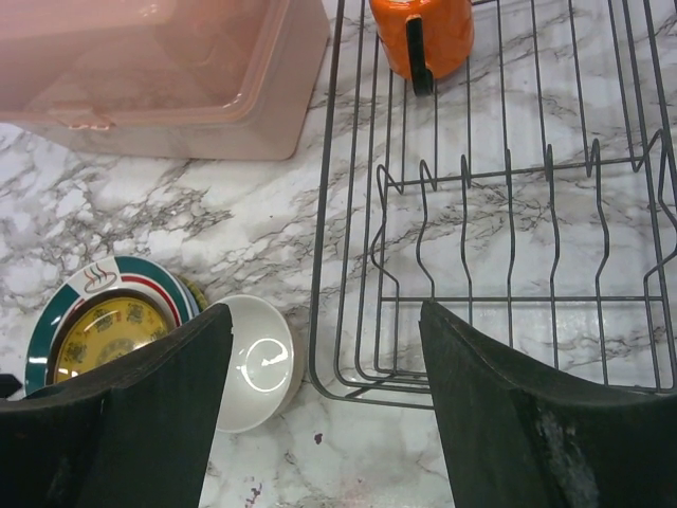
Sideways bump of the orange mug with the gripper: trailing edge is left or right, camera view? Left.
Relative to the orange mug, is a rightward gripper move in the camera view a move away from or toward it? Toward.
